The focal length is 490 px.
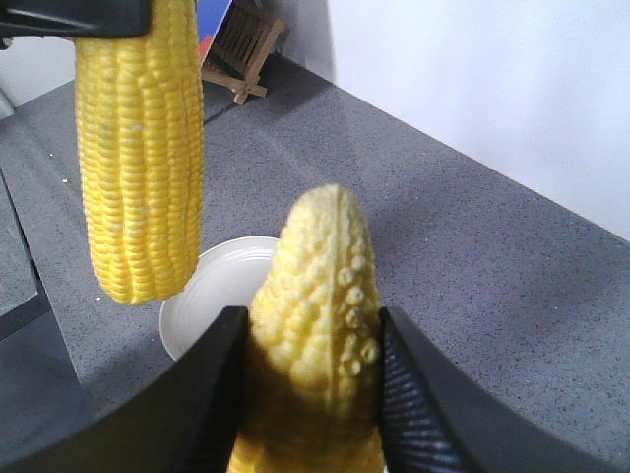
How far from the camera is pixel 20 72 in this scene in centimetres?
111.9

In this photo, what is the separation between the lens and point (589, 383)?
463mm

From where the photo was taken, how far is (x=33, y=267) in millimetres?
761

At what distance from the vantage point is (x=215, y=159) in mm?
851

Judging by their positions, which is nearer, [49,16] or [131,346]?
[49,16]

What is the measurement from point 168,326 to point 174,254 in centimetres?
41.1

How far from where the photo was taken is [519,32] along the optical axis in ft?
1.790

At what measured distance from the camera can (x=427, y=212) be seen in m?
0.662

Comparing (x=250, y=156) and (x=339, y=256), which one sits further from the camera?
(x=250, y=156)

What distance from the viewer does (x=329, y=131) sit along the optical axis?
83.5 centimetres

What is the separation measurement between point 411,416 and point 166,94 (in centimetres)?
14.1

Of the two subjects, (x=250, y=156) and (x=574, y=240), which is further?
(x=250, y=156)

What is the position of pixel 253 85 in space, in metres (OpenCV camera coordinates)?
(-0.119, -0.256, 0.936)

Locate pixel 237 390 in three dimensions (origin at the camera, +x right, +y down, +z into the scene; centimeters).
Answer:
(-1.6, 3.6, 10.4)

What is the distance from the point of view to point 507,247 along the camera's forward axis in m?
0.591

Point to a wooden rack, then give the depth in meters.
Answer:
(246, 44), 0.971 meters

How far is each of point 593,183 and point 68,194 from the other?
813 mm

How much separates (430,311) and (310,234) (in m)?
0.471
